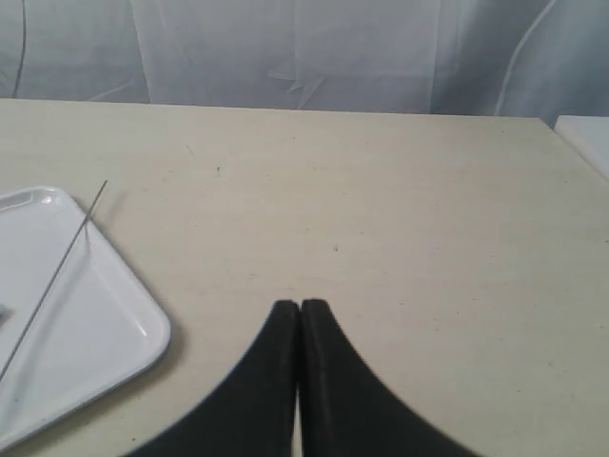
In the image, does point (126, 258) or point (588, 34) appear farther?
point (588, 34)

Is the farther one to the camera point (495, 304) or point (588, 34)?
point (588, 34)

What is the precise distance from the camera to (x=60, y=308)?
338mm

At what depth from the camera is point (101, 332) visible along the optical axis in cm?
32.2

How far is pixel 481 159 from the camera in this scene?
22.15 inches

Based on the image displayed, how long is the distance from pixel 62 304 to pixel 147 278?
0.201 feet

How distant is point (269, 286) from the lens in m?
0.370

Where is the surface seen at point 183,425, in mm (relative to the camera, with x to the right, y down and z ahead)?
(-17, 30, 66)

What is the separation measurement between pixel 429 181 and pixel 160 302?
312mm

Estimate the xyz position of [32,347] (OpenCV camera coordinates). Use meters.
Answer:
(-0.176, 0.091, 0.310)

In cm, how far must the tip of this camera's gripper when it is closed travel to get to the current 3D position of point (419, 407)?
20.3

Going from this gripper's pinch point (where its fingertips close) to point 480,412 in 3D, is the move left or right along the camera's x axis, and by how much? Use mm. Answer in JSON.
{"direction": "right", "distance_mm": 108}

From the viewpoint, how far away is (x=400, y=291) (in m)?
0.369

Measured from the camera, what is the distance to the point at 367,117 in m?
0.660

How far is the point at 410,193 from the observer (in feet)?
1.612

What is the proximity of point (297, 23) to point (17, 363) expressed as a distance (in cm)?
59.3

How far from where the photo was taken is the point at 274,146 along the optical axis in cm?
57.2

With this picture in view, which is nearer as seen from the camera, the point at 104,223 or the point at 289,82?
the point at 104,223

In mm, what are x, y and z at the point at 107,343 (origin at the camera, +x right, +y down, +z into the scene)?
(-130, 89, 316)

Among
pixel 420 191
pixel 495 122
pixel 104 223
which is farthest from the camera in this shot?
pixel 495 122

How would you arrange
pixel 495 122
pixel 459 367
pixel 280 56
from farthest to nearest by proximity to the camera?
pixel 280 56, pixel 495 122, pixel 459 367

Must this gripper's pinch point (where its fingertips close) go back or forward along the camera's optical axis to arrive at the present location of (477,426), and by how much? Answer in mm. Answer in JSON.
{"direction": "forward", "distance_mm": 159}

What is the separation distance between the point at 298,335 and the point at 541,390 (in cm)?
27.0

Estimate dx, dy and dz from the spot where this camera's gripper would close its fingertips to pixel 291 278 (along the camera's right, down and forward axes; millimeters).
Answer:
(-8, 24, 259)

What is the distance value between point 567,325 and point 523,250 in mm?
86

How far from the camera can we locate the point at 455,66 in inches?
28.68

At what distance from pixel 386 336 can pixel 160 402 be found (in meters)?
0.155
